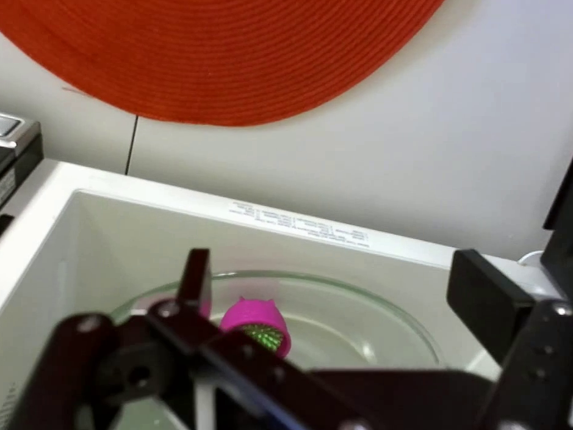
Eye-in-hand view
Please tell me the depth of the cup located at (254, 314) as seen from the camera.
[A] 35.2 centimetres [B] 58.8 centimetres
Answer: A
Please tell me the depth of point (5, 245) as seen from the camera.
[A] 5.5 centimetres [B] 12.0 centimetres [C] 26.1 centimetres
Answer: C
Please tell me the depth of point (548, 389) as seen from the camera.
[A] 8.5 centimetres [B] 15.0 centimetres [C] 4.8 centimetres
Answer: A
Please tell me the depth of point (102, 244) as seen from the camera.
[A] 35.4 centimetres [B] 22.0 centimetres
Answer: A
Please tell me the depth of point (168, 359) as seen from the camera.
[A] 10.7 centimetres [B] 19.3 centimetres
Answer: A
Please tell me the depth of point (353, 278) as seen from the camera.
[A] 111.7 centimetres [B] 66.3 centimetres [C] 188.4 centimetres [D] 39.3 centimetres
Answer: D
